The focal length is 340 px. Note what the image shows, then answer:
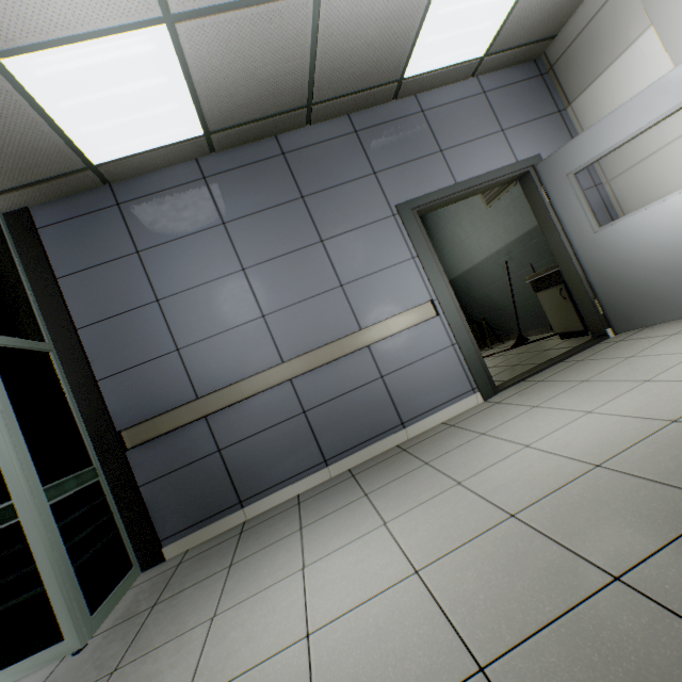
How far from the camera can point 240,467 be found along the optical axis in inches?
119

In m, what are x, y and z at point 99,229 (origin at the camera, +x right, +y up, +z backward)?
(-2.19, 1.01, -3.10)

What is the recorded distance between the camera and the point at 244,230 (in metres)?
3.29

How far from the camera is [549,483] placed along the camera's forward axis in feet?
5.44

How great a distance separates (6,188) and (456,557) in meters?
4.05

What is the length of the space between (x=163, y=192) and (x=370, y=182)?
2.02m

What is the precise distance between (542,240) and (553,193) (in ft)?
4.75

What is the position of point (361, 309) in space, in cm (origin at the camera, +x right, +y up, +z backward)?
(21, 31, -337)

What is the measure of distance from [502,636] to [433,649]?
219 millimetres

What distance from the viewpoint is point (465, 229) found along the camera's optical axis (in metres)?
6.50

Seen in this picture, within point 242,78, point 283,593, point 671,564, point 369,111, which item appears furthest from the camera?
point 369,111

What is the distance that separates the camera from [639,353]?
2.87 m

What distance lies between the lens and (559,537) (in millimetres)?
1301

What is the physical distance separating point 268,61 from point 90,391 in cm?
305

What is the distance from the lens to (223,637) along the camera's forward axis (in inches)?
61.6

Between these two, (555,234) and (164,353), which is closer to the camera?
(164,353)

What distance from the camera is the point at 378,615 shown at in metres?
1.31

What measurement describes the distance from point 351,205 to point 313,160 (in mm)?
594

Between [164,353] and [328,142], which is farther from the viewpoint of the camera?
[328,142]

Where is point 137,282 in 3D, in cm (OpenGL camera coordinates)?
(-184, 53, -309)

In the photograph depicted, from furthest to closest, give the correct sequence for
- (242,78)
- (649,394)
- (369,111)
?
1. (369,111)
2. (242,78)
3. (649,394)

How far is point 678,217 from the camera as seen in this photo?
9.95 feet
